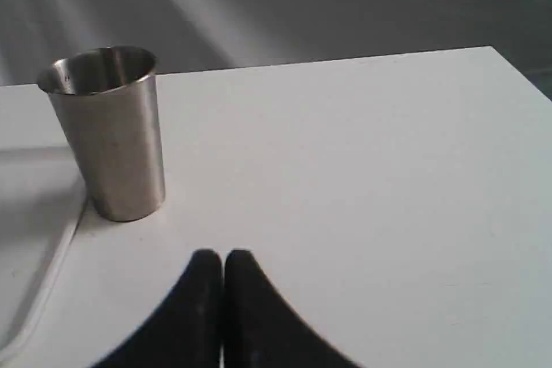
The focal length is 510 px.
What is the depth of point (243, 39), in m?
1.079
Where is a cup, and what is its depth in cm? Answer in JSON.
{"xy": [121, 112], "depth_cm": 36.3}
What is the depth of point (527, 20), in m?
1.161
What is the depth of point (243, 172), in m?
0.467
